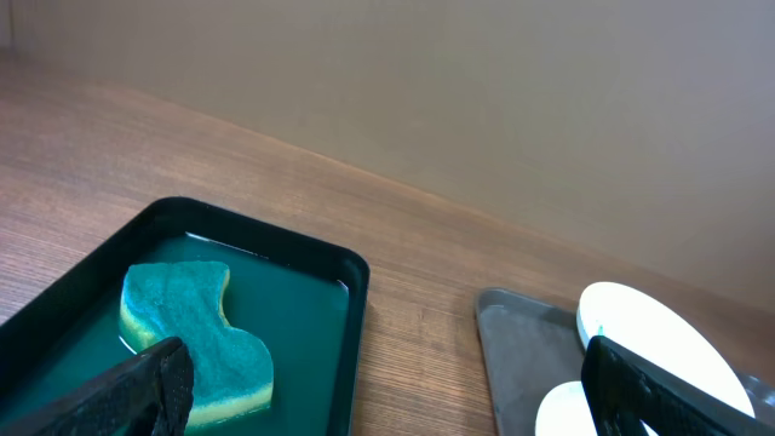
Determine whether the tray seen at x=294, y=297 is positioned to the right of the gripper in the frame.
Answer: No
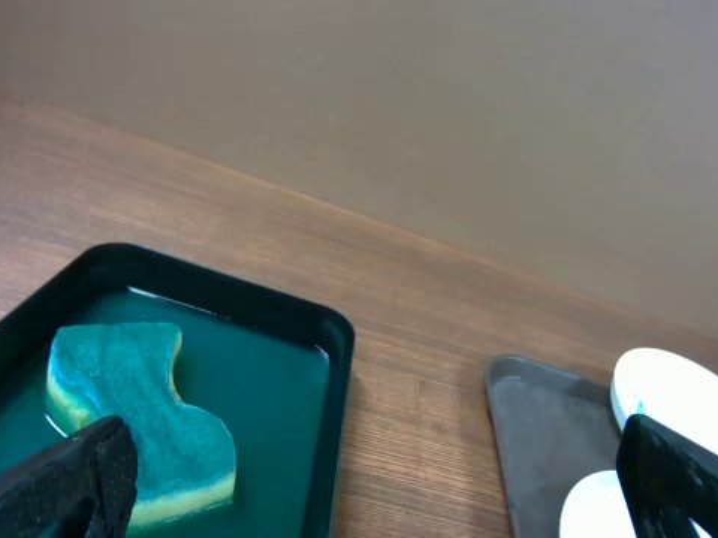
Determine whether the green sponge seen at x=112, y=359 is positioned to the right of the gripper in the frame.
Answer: No
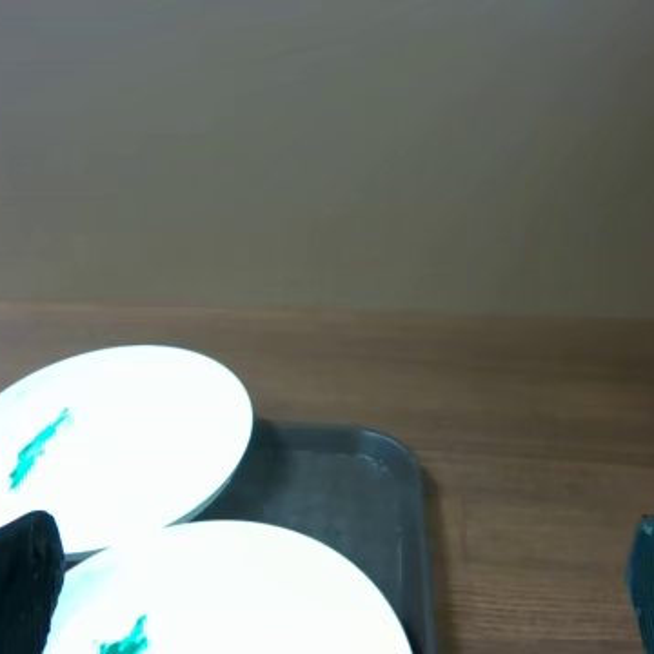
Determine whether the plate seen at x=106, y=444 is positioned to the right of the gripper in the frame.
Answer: No
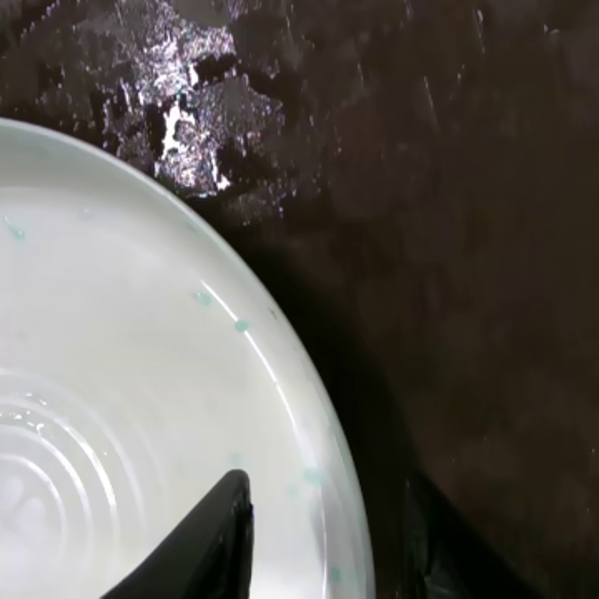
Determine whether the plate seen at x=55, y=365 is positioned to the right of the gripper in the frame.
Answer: No
